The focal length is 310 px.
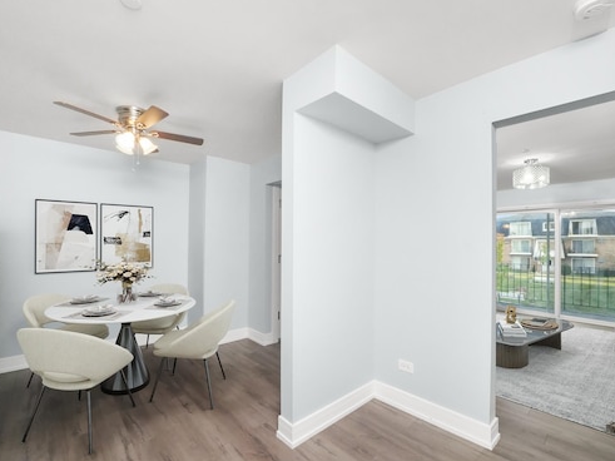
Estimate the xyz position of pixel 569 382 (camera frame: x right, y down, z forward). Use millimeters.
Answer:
(2528, 1470, 2926)

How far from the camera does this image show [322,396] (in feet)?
7.40

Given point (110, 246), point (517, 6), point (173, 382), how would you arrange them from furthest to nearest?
1. point (110, 246)
2. point (173, 382)
3. point (517, 6)

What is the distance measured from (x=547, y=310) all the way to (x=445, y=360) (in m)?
5.07

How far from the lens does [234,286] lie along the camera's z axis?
4334 mm

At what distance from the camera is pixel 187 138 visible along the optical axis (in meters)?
2.62

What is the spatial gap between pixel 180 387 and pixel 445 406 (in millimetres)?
2251

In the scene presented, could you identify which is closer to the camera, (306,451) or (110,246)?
(306,451)

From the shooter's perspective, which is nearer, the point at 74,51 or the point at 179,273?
the point at 74,51

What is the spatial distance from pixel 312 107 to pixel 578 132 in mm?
2891

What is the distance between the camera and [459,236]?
2.22 metres

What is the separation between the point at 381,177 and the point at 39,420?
323 centimetres

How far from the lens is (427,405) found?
7.63 ft

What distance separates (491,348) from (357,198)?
144cm

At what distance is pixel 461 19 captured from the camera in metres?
1.68

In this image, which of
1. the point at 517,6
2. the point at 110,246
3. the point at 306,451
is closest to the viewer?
the point at 517,6

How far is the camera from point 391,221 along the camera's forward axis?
264 centimetres

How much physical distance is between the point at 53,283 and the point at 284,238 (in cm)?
301

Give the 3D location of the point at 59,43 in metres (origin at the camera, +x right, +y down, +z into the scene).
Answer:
(-1.46, -1.10, 1.89)

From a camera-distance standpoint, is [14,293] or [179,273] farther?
[179,273]

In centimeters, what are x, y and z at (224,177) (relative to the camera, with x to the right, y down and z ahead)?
(-112, -72, 431)

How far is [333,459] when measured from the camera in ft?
6.18

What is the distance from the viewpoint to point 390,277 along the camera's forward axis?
104 inches
